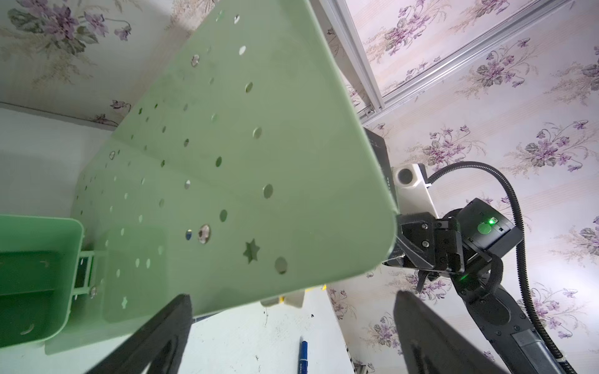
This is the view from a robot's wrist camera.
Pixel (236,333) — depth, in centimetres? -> Pixel (236,333) sits about 39.1 cm away.
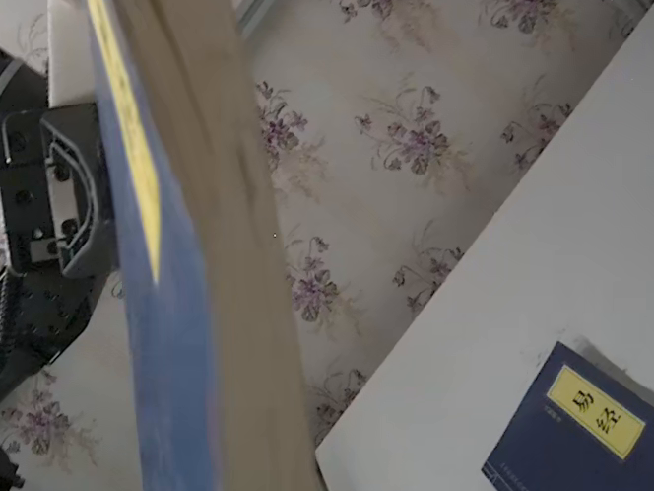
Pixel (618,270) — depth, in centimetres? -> Pixel (618,270) sits about 65.8 cm away.
